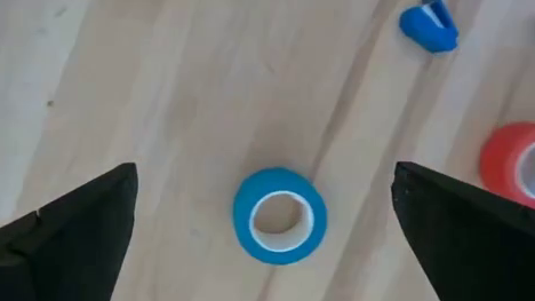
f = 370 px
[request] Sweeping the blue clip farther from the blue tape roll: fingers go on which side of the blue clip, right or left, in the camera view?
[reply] Left.
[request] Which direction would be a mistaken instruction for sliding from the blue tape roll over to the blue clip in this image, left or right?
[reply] Left.
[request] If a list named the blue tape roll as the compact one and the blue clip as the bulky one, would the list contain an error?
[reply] Yes.
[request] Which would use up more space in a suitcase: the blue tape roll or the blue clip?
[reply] The blue tape roll.
